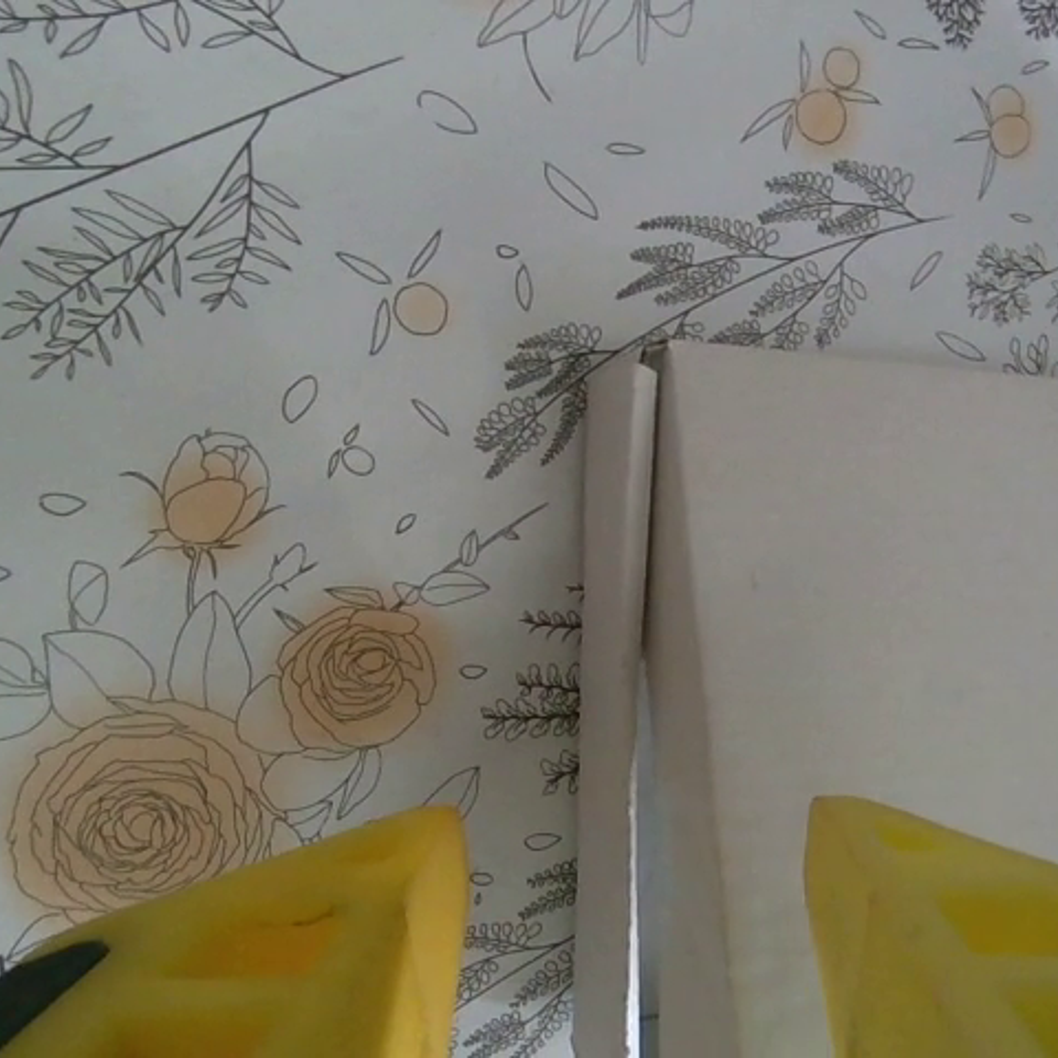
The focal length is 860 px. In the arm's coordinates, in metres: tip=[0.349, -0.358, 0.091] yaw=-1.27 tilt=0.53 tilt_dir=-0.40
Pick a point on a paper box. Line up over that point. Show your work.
Paper box: at (1003, 607)
Going straight down, the gripper lands at: (501, 696)
Error right in the picture ≈ 0.085 m
Error up in the picture ≈ 0.015 m
Picture right, in the arm's axes = (cos(yaw), sin(yaw)) = (cos(-1.27), sin(-1.27)) = (0.296, -0.955)
Picture up, in the arm's axes = (-sin(yaw), cos(yaw)) = (0.955, 0.296)
Move = error right · picture right + error up · picture up = 0.085 · (0.296, -0.955) + 0.015 · (0.955, 0.296) = (0.039, -0.077) m
New position = tip + move = (0.349, -0.358) + (0.039, -0.077) = (0.388, -0.435) m
Distance to move = √(0.039² + (-0.077)²) = 0.086 m
Lined up before moving (within 0.02 m)? 0.086 ≥ 0.02, so no
